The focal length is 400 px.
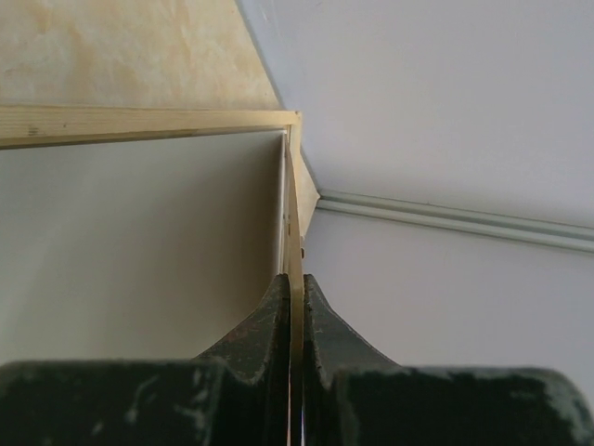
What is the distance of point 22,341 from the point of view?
0.22m

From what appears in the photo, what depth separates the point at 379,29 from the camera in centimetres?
37.0

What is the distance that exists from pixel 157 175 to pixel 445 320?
1.493 feet

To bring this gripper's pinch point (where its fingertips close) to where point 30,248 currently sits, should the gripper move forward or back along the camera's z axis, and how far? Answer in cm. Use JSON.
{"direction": "forward", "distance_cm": 6.6}

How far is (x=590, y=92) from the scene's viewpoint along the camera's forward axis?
1.185ft

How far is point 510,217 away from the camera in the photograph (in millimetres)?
587

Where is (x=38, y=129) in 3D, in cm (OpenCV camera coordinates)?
(-13.3, -4.8, 20.9)

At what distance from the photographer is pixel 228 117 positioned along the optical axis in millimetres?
355

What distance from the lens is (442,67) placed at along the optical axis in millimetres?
387

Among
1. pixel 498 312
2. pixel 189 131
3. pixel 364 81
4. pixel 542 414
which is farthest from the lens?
pixel 498 312

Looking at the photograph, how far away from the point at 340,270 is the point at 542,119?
35.5 centimetres

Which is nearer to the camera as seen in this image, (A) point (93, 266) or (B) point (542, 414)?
(B) point (542, 414)

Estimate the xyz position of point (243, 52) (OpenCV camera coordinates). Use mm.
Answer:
(-50, -161, 382)

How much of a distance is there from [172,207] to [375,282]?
39.3 cm

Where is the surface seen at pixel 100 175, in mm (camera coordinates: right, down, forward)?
(-121, -29, 249)

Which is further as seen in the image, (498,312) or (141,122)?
(498,312)

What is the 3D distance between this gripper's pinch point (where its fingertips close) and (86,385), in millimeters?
118

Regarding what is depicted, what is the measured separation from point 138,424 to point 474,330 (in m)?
0.60

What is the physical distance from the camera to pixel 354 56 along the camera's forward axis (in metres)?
0.41

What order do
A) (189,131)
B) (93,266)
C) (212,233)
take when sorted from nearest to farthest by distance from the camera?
(93,266)
(189,131)
(212,233)

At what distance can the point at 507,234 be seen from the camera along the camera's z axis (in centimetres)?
58.8

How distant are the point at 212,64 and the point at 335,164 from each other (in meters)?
0.29

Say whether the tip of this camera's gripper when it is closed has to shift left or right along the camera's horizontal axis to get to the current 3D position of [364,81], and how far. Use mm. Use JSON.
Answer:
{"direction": "right", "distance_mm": 73}

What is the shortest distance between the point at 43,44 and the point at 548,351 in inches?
24.35

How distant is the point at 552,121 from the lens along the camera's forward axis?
0.40m

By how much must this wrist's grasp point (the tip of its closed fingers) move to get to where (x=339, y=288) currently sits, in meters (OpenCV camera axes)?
(0.067, 0.082, 0.485)

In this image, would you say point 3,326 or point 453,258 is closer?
point 3,326
